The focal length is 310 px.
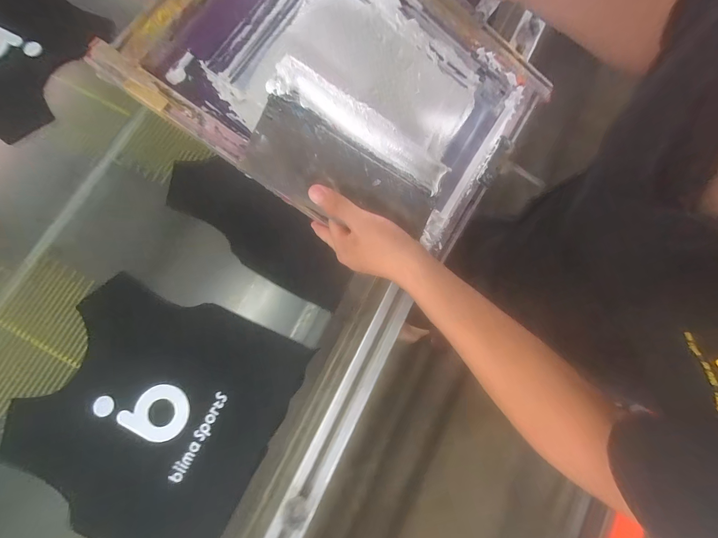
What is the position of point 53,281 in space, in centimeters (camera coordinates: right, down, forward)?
(-56.6, 2.3, 58.0)

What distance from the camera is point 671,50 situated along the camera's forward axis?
24.9 centimetres

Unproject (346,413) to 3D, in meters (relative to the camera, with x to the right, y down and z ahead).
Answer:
(-0.022, 0.245, 0.531)

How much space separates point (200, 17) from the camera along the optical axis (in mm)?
391

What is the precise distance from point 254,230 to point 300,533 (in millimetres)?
510

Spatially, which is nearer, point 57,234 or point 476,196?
point 476,196

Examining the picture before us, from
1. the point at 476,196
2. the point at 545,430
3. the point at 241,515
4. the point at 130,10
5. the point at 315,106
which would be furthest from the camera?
the point at 130,10

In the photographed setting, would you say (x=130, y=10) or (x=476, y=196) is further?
(x=130, y=10)

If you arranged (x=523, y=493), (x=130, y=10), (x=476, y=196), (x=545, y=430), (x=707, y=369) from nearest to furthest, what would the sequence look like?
(x=707, y=369) → (x=545, y=430) → (x=476, y=196) → (x=130, y=10) → (x=523, y=493)

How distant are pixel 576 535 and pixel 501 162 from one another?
55.52 inches

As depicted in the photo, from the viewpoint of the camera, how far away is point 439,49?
481 mm

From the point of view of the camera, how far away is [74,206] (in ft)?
1.964

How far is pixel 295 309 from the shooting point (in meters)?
0.585

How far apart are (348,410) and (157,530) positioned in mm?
390

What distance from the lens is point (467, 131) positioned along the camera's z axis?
493 millimetres

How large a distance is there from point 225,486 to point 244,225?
19.78 inches

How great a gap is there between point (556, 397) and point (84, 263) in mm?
769

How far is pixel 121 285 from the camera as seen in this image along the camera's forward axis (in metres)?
0.590

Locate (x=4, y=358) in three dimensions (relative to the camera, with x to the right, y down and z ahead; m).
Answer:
(-0.621, 0.157, 0.547)

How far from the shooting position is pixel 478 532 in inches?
47.43

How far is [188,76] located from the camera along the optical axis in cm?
39.5

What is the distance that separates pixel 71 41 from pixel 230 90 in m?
0.648

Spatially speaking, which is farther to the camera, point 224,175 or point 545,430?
point 224,175
